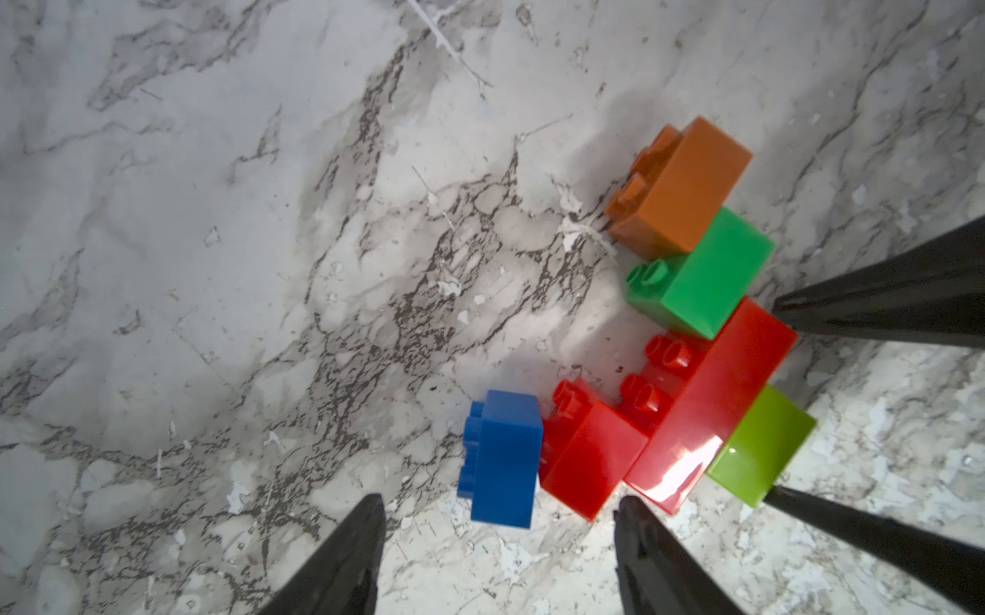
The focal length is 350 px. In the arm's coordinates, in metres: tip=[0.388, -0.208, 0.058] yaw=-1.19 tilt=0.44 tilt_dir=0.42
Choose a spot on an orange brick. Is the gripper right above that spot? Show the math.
Orange brick: pixel (668, 201)
Where the gripper would land: (497, 494)
Gap right in the picture ≈ 0.049 m
Gap up in the picture ≈ 0.080 m
Picture right, in the arm's axes = (cos(yaw), sin(yaw)) = (cos(-1.19), sin(-1.19)) = (0.372, -0.928)
Picture up, in the arm's axes = (-sin(yaw), cos(yaw)) = (0.928, 0.372)
Move = gap right × picture right + gap up × picture up = 0.049 × (0.372, -0.928) + 0.080 × (0.928, 0.372) = (0.092, -0.016) m
Goal = tip + move = (0.388, -0.208) + (0.092, -0.016) = (0.480, -0.224) m
Length of the move = √(0.092² + (-0.016)²) = 0.093 m
Lined up (within 0.02 m)? 0.093 ≥ 0.02, so no
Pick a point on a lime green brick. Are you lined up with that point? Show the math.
Lime green brick: pixel (774, 428)
Where the gripper would land: (497, 494)
Gap right in the picture ≈ 0.087 m
Gap up in the picture ≈ 0.017 m
Picture right, in the arm's axes = (cos(yaw), sin(yaw)) = (cos(-1.19), sin(-1.19)) = (0.372, -0.928)
Picture up, in the arm's axes = (-sin(yaw), cos(yaw)) = (0.928, 0.372)
Move = gap right × picture right + gap up × picture up = 0.087 × (0.372, -0.928) + 0.017 × (0.928, 0.372) = (0.048, -0.074) m
Goal = tip + move = (0.388, -0.208) + (0.048, -0.074) = (0.436, -0.282) m
Length of the move = √(0.048² + (-0.074)²) = 0.088 m
Lined up (within 0.02 m)? 0.088 ≥ 0.02, so no
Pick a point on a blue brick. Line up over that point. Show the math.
Blue brick: pixel (504, 428)
Where the gripper would land: (497, 494)
Gap right in the picture ≈ 0.002 m
Gap up in the picture ≈ 0.019 m
Picture right, in the arm's axes = (cos(yaw), sin(yaw)) = (cos(-1.19), sin(-1.19)) = (0.372, -0.928)
Picture up, in the arm's axes = (-sin(yaw), cos(yaw)) = (0.928, 0.372)
Move = gap right × picture right + gap up × picture up = 0.002 × (0.372, -0.928) + 0.019 × (0.928, 0.372) = (0.018, 0.005) m
Goal = tip + move = (0.388, -0.208) + (0.018, 0.005) = (0.406, -0.203) m
Length of the move = √(0.018² + 0.005²) = 0.019 m
Lined up already (within 0.02 m)? 0.019 < 0.02, so yes
